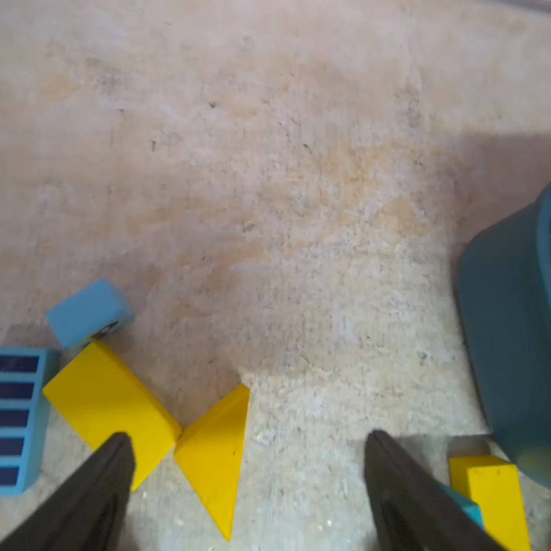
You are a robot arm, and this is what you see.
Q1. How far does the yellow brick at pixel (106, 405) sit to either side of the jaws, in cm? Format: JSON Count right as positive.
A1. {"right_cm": -6.5}

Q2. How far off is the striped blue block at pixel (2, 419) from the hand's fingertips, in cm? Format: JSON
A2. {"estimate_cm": 11.7}

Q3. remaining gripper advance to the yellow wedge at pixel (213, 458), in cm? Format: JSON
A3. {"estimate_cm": 2.4}

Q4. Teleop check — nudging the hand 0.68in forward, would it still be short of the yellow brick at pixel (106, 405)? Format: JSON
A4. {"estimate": true}

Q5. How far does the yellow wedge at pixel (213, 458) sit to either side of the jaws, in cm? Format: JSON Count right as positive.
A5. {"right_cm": -1.5}

